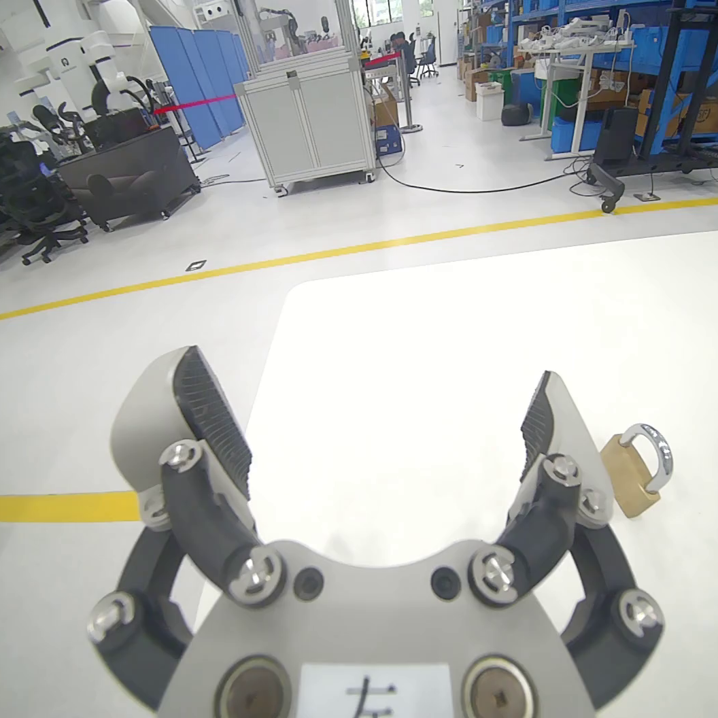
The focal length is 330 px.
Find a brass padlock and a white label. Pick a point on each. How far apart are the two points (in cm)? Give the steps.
Brass padlock: pixel (635, 487), depth ≈ 19.5 cm
White label: pixel (330, 689), depth ≈ 4.6 cm
Difference in the image plane ≈ 16.6 cm
Depth difference = 19.5 − 4.6 = 14.9 cm
Distance = √(difference in the image plane² + depth difference²) = √(16.6² + 14.9²) = 22.3 cm
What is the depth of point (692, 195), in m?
1.855
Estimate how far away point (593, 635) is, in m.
0.061
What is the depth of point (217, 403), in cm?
11.0
